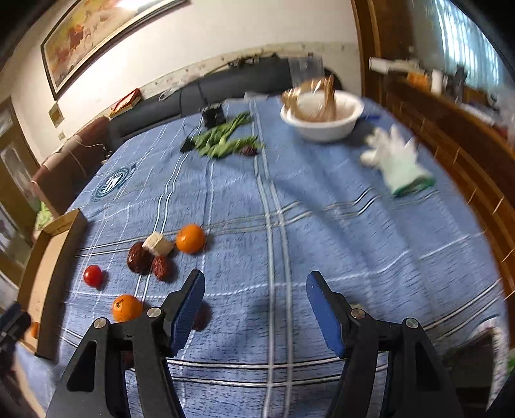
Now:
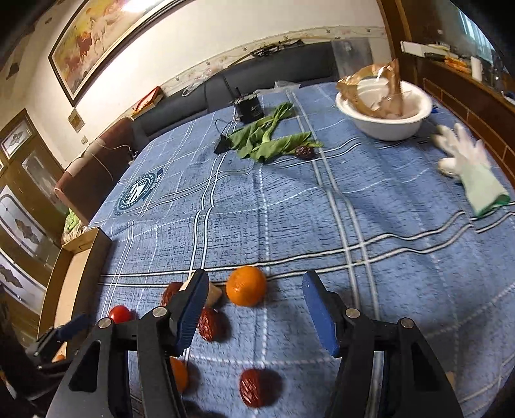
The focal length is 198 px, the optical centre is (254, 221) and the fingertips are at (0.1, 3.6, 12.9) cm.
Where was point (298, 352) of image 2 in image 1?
[225, 286]
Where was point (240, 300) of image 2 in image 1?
[185, 249]
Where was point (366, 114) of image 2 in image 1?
[304, 121]
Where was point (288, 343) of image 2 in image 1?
[218, 279]
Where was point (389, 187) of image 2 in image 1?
[311, 174]
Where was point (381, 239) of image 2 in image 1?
[294, 206]
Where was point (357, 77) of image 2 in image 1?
[298, 90]
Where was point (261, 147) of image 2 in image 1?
[216, 147]
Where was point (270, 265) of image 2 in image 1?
[210, 227]
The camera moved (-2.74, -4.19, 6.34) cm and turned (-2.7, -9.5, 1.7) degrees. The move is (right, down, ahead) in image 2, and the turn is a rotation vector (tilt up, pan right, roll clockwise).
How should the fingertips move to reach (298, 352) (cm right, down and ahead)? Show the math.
In image 1: (225, 286)
Lens distortion: too large to triangulate
Depth ~ 11.7 cm
Right of the camera ~ 3.1 cm
Down from the camera ~ 9.3 cm
From the fingertips = (right, down, depth) - fingertips = (3.1, 9.3, 11.7) - (0.1, 3.6, 12.9) = (3.0, 5.7, -1.2) cm
Between the fingers? no
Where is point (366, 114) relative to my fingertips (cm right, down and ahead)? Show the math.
In image 1: (304, 121)
Lens distortion: too large to triangulate
Depth ~ 21.4 cm
Right of the camera ~ 15.7 cm
Down from the camera ~ -15.0 cm
From the fingertips = (right, down, depth) - fingertips = (15.7, -15.0, 21.4) - (0.1, 3.6, 12.9) = (15.6, -18.6, 8.5) cm
Between the fingers? no
